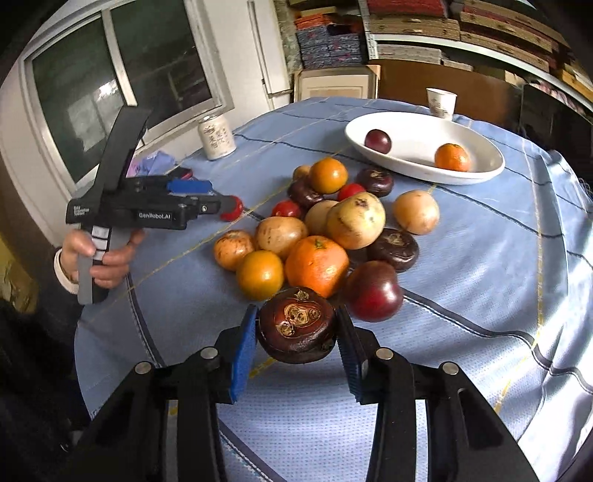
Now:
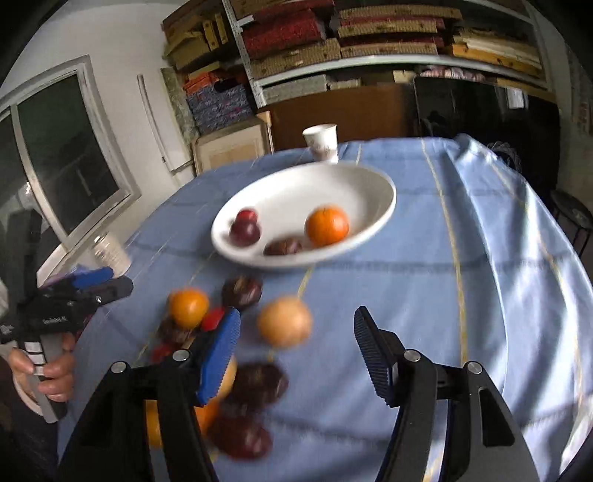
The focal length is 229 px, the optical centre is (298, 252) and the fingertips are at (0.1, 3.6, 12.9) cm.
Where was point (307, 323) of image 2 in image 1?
[437, 216]
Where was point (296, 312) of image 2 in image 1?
[430, 203]
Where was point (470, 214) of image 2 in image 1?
[553, 204]
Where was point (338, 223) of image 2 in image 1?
[463, 160]
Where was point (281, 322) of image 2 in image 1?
[417, 206]
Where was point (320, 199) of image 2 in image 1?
[444, 140]
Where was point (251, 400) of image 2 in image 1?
[385, 259]
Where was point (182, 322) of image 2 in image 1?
[323, 182]
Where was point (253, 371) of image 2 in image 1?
[392, 234]
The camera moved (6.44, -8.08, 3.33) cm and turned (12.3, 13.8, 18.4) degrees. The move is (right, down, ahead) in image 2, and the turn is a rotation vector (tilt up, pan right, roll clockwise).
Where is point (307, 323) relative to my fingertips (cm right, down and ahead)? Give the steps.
Match in image 1: (437, 216)
Lens distortion: too large to triangulate
Depth by eye ≈ 18.0 cm
Right of the camera ≈ 0.7 cm
Down from the camera ≈ 5.8 cm
From the fingertips = (right, down, depth) − fingertips = (0.7, 5.8, 18.0) − (0.1, 3.6, 12.9) = (0.6, 2.2, 5.1) cm
Is that point where the fingertips would close? no
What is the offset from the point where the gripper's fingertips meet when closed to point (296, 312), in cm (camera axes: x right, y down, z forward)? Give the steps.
Match in image 1: (430, 203)
Lens distortion: too large to triangulate
Depth by eye ≈ 18.0 cm
Right of the camera = (x − centre x) × depth / focal length = (296 − 298) × 18.0 / 229 = -0.2 cm
Down from the camera = (y − centre y) × depth / focal length = (312 − 252) × 18.0 / 229 = 4.7 cm
From the fingertips = (right, down, depth) − fingertips = (-0.2, 4.7, 18.0) − (0.1, 3.6, 12.9) = (-0.3, 1.1, 5.1) cm
Is that point where the fingertips would close? no
